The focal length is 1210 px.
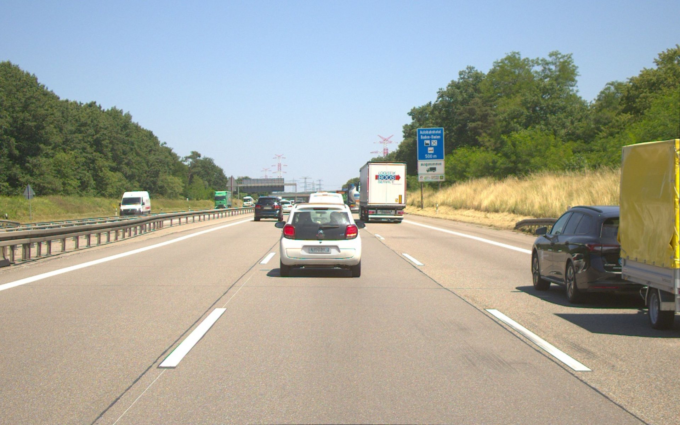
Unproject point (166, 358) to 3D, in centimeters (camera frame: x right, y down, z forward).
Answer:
(-165, 144, 1169)

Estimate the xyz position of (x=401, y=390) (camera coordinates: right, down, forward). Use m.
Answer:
(0.52, 1.47, 9.82)

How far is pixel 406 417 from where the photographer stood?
8626 millimetres

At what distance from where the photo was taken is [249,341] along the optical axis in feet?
42.8

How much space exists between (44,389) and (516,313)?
8.59 metres

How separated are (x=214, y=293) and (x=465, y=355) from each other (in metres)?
8.18

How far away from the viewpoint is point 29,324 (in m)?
14.7

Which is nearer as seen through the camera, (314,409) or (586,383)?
(314,409)

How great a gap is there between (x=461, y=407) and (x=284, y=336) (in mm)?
4814

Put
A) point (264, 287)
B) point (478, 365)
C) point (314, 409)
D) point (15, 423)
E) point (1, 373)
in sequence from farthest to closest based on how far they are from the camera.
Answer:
point (264, 287) → point (478, 365) → point (1, 373) → point (314, 409) → point (15, 423)

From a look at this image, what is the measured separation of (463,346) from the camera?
42.6ft

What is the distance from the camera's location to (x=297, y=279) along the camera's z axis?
22759mm

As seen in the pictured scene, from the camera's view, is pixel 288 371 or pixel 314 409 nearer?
pixel 314 409

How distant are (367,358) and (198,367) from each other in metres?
1.75

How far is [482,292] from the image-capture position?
20560 mm

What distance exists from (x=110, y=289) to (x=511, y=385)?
11.3 m

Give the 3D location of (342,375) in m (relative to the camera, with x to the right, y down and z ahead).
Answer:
(0.04, 1.46, 10.65)

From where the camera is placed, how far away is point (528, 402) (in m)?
9.41

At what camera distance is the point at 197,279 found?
22.6 m

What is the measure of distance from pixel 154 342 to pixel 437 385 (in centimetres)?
393

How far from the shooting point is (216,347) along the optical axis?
12615mm

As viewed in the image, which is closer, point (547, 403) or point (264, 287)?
point (547, 403)

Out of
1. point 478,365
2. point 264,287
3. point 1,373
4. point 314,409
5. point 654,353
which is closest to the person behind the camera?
point 314,409
